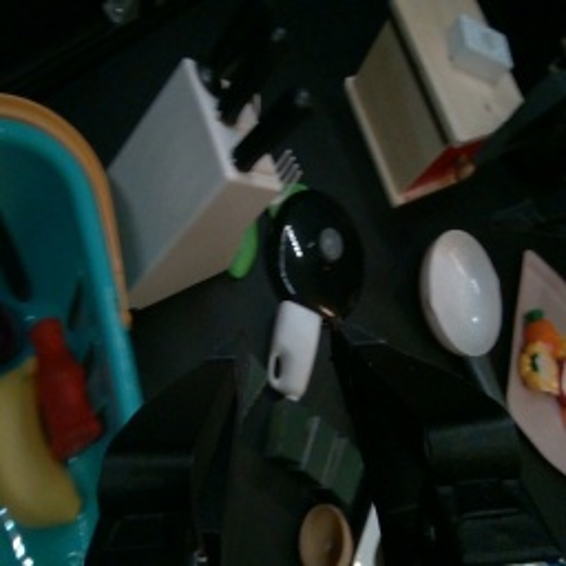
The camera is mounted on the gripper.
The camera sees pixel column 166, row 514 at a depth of 0.069m.
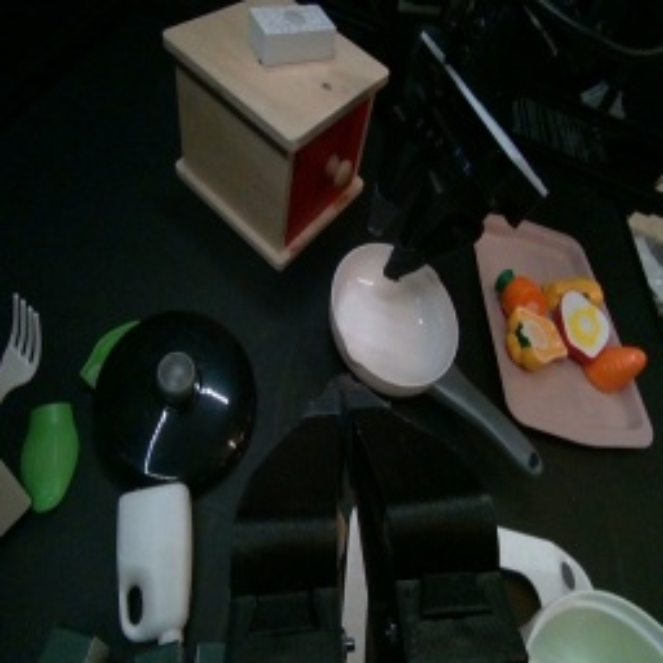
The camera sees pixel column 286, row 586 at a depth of 0.070m.
